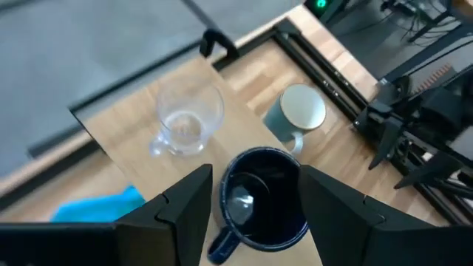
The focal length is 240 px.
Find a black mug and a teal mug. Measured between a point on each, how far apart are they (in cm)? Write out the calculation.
Black mug: at (264, 222), depth ≈ 29.5 cm
Teal mug: at (294, 117), depth ≈ 41.0 cm
Difference across the image ≈ 15.3 cm
Depth difference = 41.0 - 29.5 = 11.5 cm
Total distance = √(difference across the image² + depth difference²) = √(15.3² + 11.5²) = 19.1 cm
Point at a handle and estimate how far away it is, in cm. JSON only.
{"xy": [225, 243], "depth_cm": 23.9}
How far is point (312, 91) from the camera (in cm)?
44.4
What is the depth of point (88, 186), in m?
0.41
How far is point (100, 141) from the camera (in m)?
0.30
